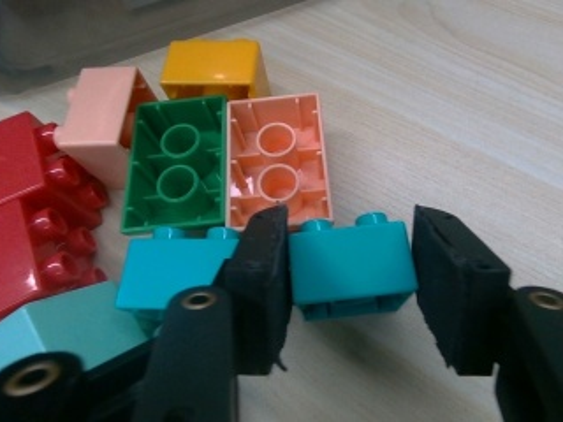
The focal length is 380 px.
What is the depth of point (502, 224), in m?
0.134
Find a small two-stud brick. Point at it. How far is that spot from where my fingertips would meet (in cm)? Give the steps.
Where the fingertips would meet: at (348, 233), depth ~ 11.2 cm
Small two-stud brick: at (350, 261), depth ~ 8.6 cm
Forward = object depth - fingertip depth = 8.6 - 11.2 = -2.6 cm
Right of the fingertips ~ -0.1 cm
Down from the fingertips ~ 0.5 cm
Straight-line distance = sqrt(forward**2 + right**2 + down**2) = sqrt((-2.6)**2 + (-0.1)**2 + 0.5**2) = 2.6 cm
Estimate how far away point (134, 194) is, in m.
0.121
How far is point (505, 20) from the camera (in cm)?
17.2
